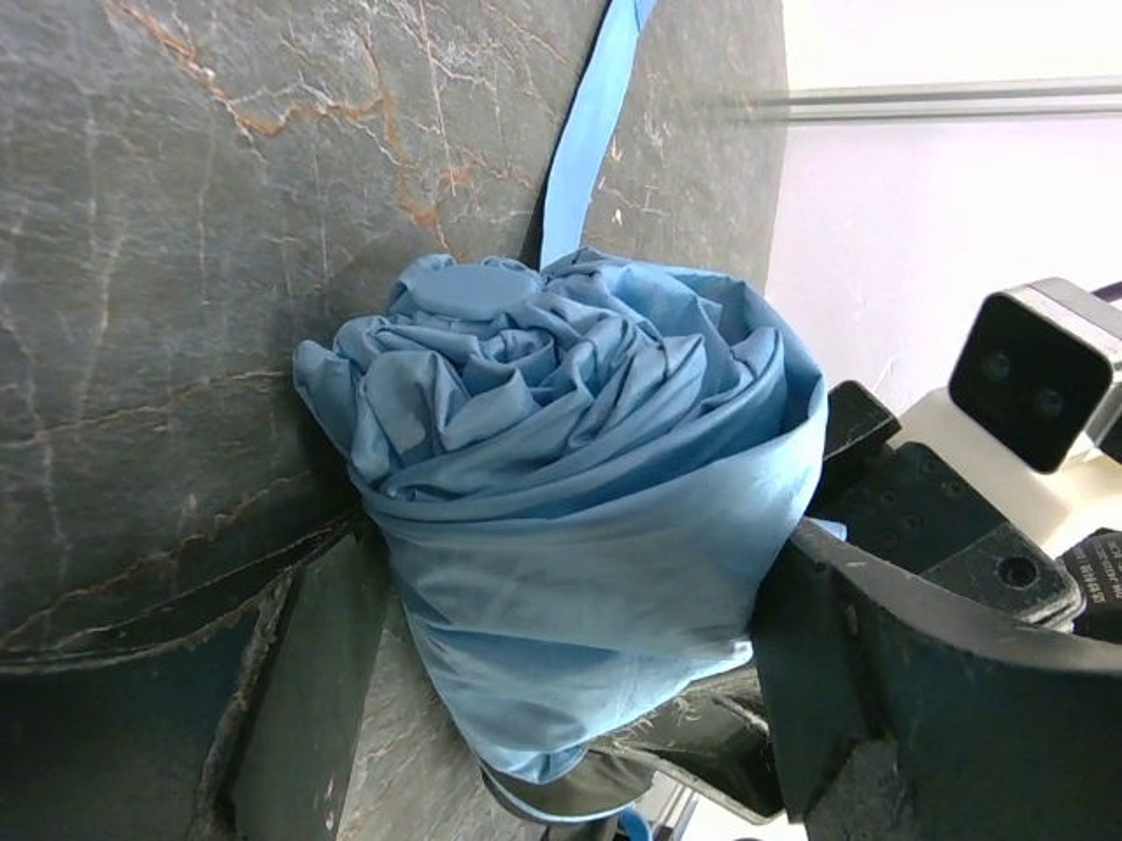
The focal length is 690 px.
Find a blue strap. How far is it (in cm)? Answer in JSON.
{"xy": [593, 114], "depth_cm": 23.4}
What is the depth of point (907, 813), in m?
0.075
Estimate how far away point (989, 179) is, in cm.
72.3
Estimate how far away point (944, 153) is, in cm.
74.3
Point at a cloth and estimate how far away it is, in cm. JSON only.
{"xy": [579, 442], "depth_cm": 9.9}
